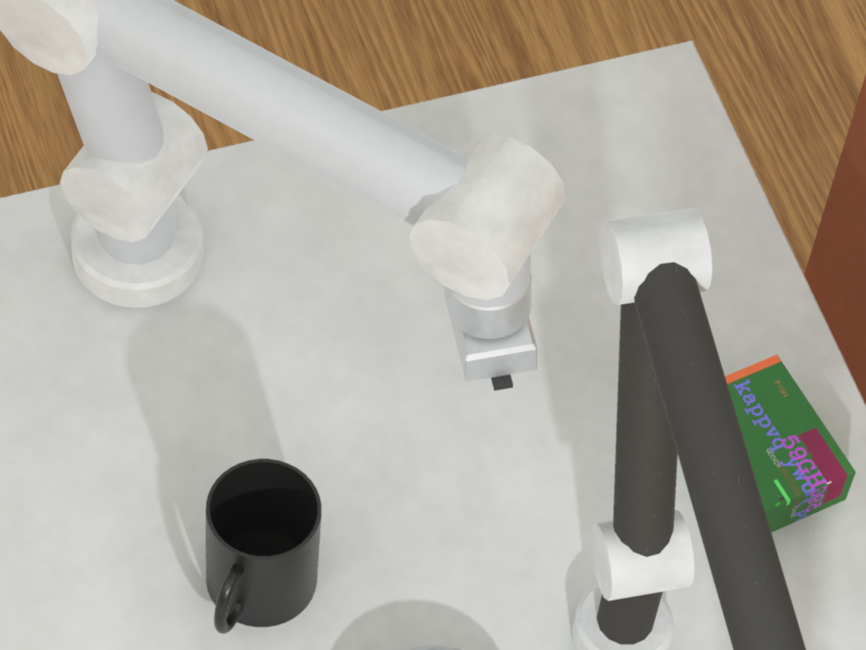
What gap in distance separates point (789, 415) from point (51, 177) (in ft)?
4.492

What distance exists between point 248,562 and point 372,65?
4.922 feet

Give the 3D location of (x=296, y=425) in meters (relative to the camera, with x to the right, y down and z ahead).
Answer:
(-0.113, 0.084, 2.423)

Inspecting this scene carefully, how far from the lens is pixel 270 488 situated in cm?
230.6

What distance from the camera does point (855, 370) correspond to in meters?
3.053

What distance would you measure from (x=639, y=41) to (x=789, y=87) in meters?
0.198

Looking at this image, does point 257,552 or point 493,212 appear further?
point 257,552

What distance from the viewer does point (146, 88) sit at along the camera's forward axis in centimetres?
232.2

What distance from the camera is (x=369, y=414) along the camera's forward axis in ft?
7.983

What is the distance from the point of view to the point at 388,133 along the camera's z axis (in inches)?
86.10

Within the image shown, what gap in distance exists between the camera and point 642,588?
2.197 m

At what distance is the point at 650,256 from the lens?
201.0cm

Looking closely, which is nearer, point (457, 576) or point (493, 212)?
point (493, 212)

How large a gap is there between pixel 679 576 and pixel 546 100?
58.6 centimetres

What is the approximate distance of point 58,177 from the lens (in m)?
3.518

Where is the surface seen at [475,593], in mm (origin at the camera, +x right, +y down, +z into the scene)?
(34, 216, 2348)

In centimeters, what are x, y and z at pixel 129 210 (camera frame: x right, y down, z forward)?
(-24.6, -9.3, 235.8)

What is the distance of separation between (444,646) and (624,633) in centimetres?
14.1

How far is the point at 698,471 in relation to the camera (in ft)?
6.376

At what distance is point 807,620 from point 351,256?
1.661 ft
